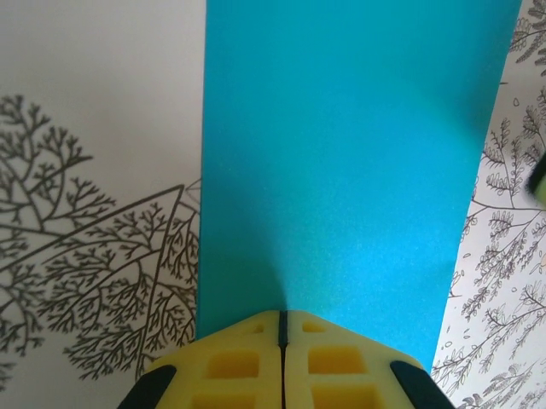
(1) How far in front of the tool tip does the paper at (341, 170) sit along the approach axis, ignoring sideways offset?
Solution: 1.5 centimetres
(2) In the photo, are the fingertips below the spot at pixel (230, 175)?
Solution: Yes
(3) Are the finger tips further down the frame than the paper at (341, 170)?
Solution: Yes
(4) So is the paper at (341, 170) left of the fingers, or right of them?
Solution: Right
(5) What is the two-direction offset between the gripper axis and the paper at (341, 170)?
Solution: 1.6 centimetres to the right / 4.1 centimetres up
